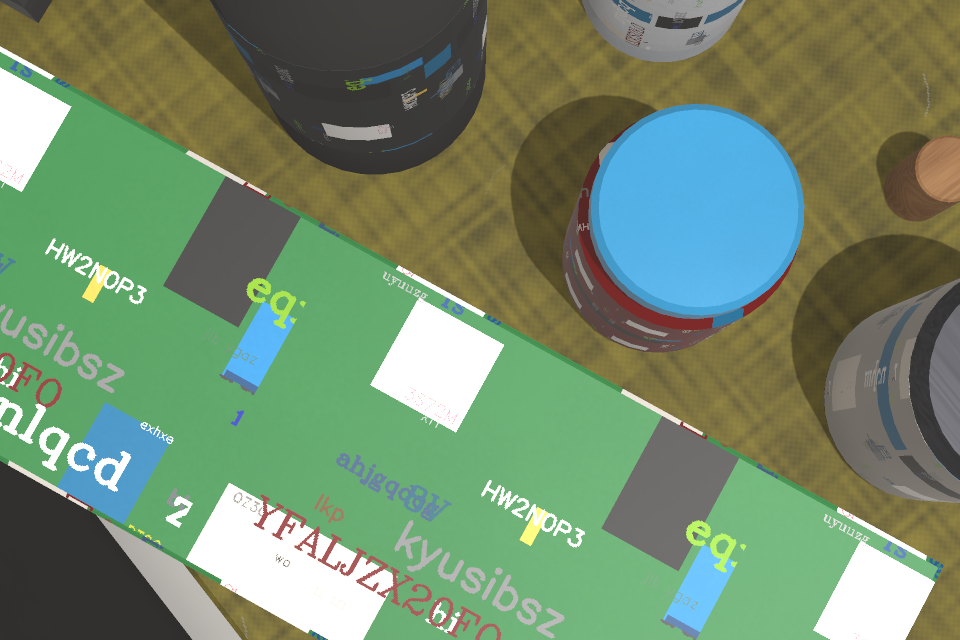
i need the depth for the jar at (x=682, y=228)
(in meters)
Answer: Approx. 0.462 m
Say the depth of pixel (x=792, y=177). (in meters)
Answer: Approx. 0.463 m
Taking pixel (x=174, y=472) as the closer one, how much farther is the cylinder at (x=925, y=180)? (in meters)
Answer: Approx. 0.283 m
